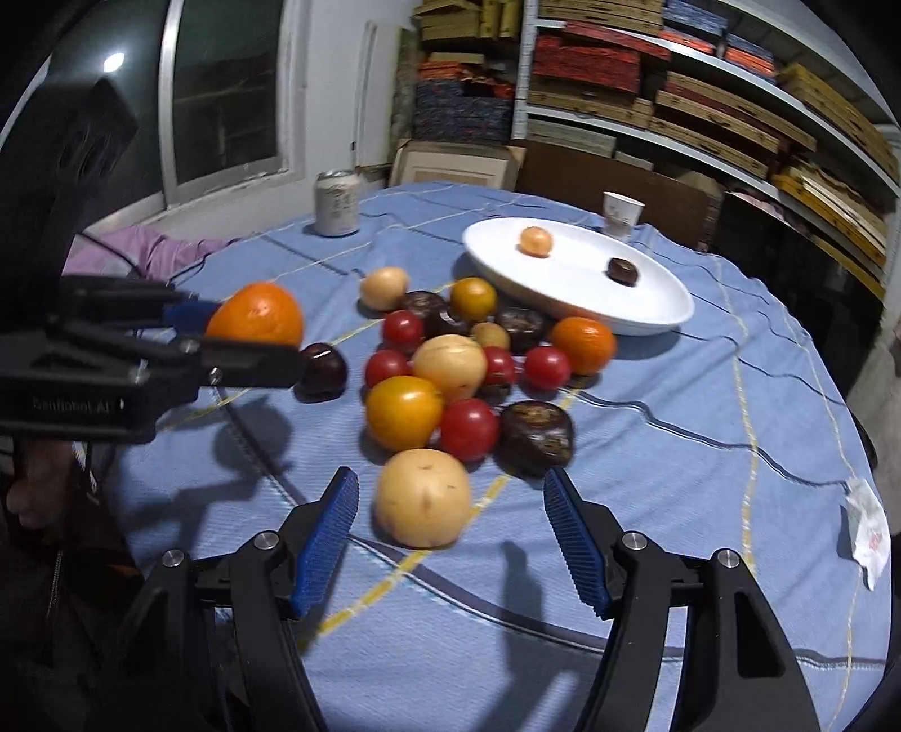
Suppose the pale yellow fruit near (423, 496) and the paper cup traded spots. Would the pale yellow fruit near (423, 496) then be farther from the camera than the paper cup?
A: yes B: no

A

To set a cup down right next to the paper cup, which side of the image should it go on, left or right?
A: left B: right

B

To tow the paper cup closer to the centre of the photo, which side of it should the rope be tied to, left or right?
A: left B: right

A

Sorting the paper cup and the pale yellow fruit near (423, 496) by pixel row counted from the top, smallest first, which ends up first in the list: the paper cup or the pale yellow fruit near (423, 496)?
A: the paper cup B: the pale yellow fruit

A

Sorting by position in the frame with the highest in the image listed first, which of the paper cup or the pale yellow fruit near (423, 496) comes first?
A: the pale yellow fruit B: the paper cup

B

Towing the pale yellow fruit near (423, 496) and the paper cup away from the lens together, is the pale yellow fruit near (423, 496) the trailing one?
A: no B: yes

B

